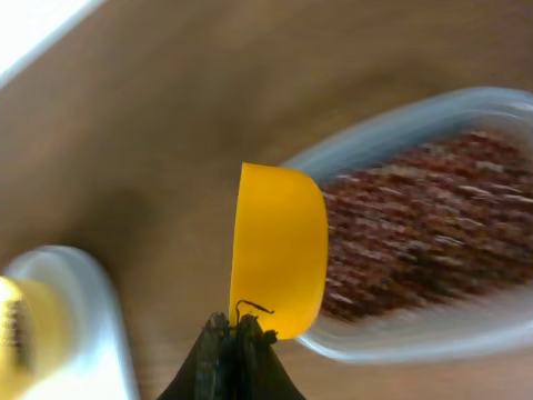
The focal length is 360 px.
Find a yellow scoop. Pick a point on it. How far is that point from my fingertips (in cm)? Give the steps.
Where the fingertips would meet: pixel (236, 332), depth ≈ 9.5 cm
Yellow scoop: pixel (280, 248), depth ≈ 10.7 cm
Forward = object depth - fingertip depth = 10.7 - 9.5 = 1.2 cm
Right of the fingertips ≈ 1.3 cm
Down from the fingertips ≈ -2.0 cm
Distance = sqrt(forward^2 + right^2 + down^2) = sqrt(1.2^2 + 1.3^2 + (-2.0)^2) = 2.7 cm
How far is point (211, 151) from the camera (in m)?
0.325
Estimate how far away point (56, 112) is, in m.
0.432
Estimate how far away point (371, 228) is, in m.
0.219
